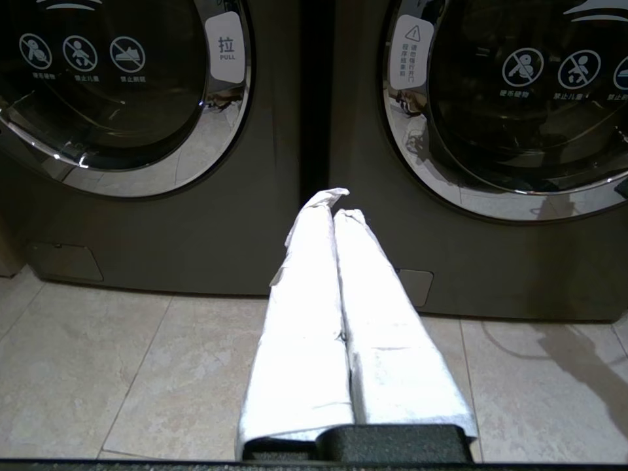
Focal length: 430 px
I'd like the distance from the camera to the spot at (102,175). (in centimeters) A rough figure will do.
About 77 cm.
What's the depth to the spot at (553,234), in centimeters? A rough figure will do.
About 81 cm.
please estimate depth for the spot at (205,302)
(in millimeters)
About 999 mm.
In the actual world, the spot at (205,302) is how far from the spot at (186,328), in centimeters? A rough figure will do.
About 8 cm.
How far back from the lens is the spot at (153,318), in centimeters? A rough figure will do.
About 96 cm.
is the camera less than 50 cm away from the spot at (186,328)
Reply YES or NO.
NO.
